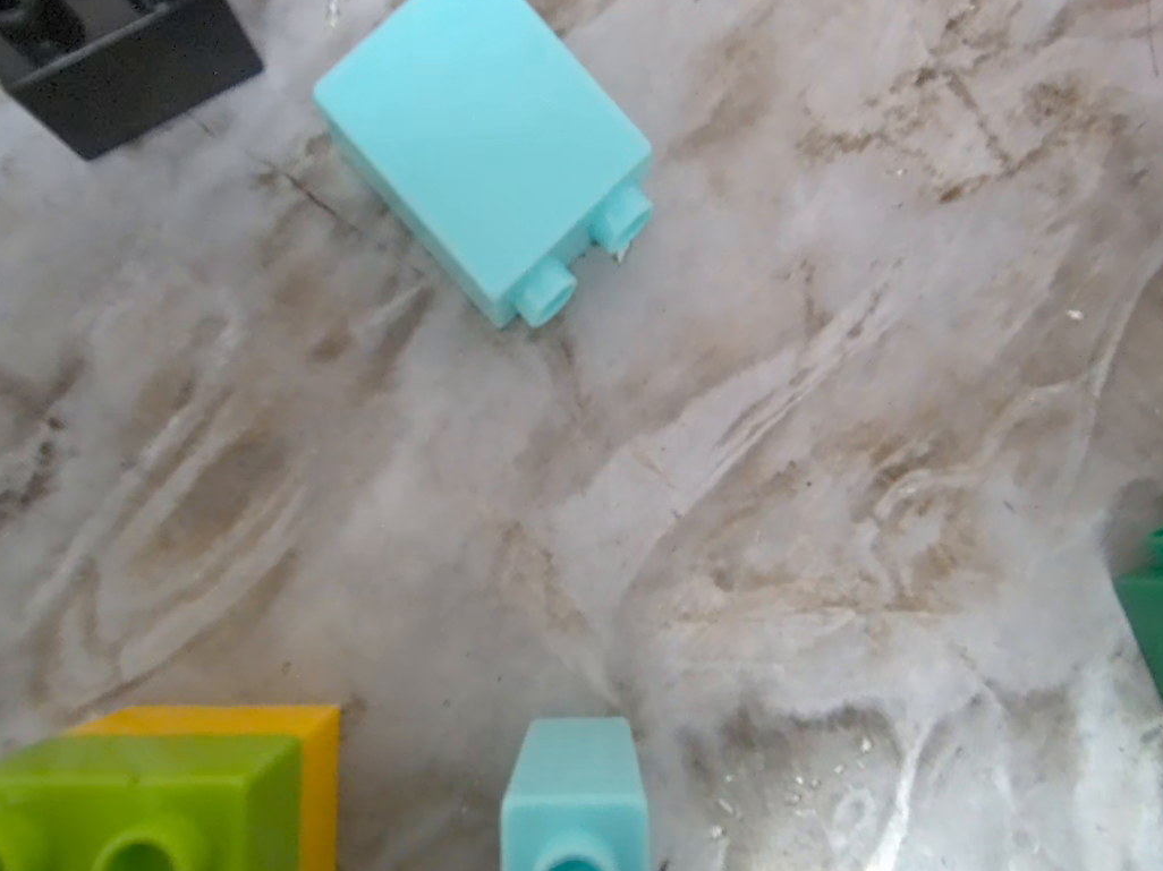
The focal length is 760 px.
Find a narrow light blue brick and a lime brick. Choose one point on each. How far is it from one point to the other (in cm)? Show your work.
Narrow light blue brick: pixel (476, 127), depth ≈ 10.7 cm
Lime brick: pixel (113, 853), depth ≈ 7.4 cm
Gap in the image plane ≈ 8.6 cm
Depth gap = 10.7 - 7.4 = 3.3 cm
Straight-line distance = sqrt(gap in the image plane^2 + depth gap^2) = sqrt(8.6^2 + 3.3^2) = 9.2 cm
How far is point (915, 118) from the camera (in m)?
0.127
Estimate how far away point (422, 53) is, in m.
0.107
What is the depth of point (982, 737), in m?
0.122
